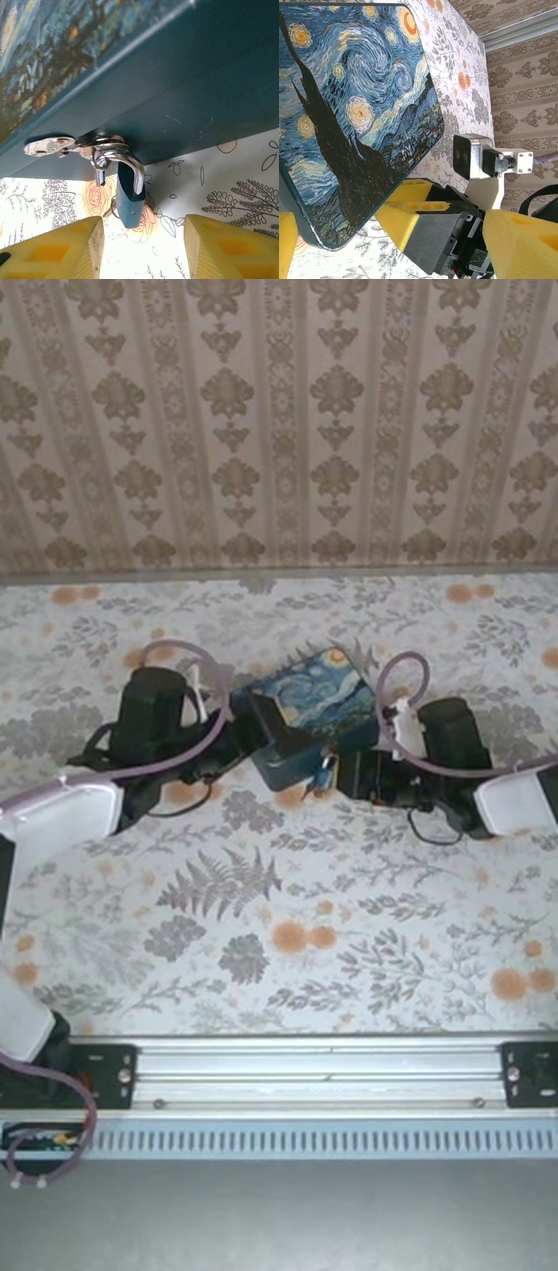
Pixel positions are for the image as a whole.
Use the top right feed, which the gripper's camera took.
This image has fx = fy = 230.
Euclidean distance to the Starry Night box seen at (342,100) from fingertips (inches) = 3.0
